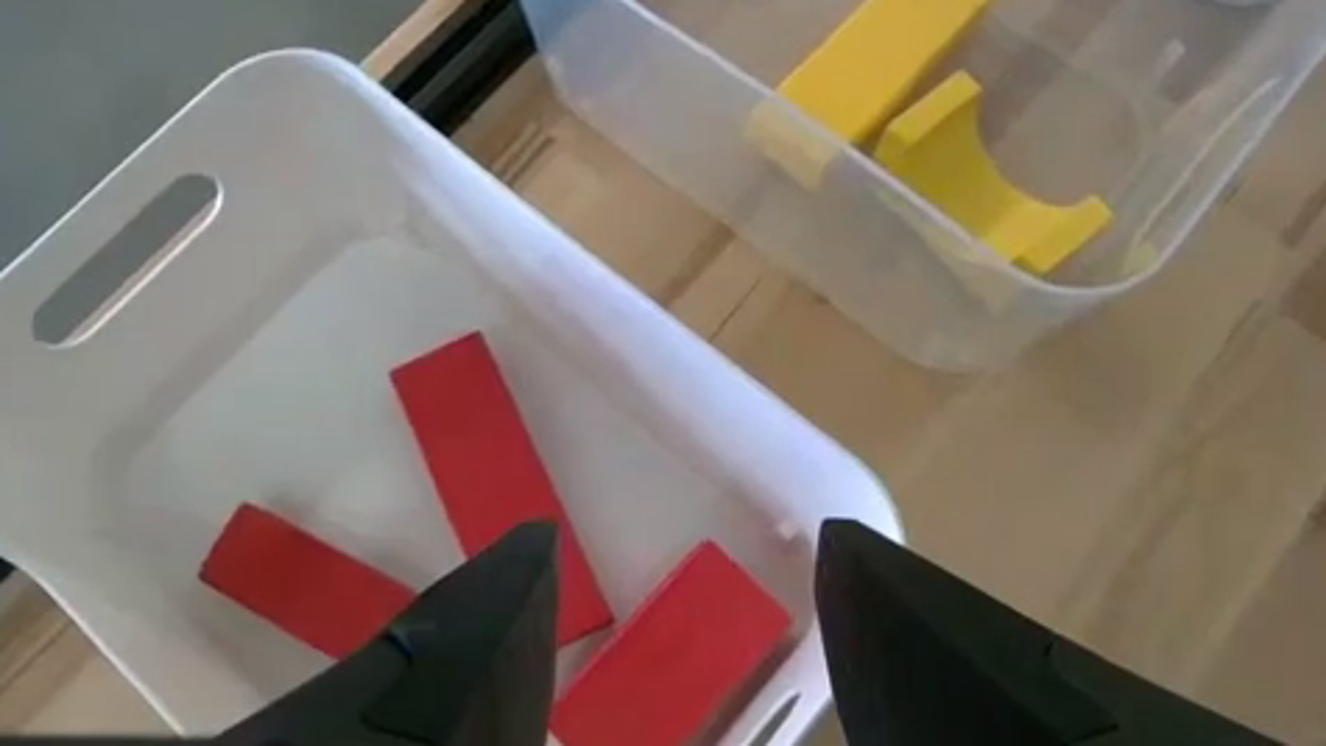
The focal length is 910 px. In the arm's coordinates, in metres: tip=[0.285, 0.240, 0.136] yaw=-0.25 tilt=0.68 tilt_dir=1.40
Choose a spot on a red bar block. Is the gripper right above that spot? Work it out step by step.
Red bar block: at (685, 652)
Going straight down, the gripper lands at: (694, 642)
Error right in the picture ~ -0.002 m
Error up in the picture ~ -0.003 m
Picture right, in the arm's axes = (cos(yaw), sin(yaw)) = (cos(-0.25), sin(-0.25)) = (0.969, -0.247)
Picture up, in the arm's axes = (-sin(yaw), cos(yaw)) = (0.247, 0.969)
Move = error right * picture right + error up * picture up = -0.002 * (0.969, -0.247) + (-0.003) * (0.247, 0.969) = (-0.003, -0.002) m
Goal = tip + move = (0.285, 0.240) + (-0.003, -0.002) = (0.282, 0.238) m
Length of the move = sqrt((-0.003)**2 + (-0.002)**2) = 0.004 m
Lined up (within 0.02 m)? 0.004 < 0.02, so yes
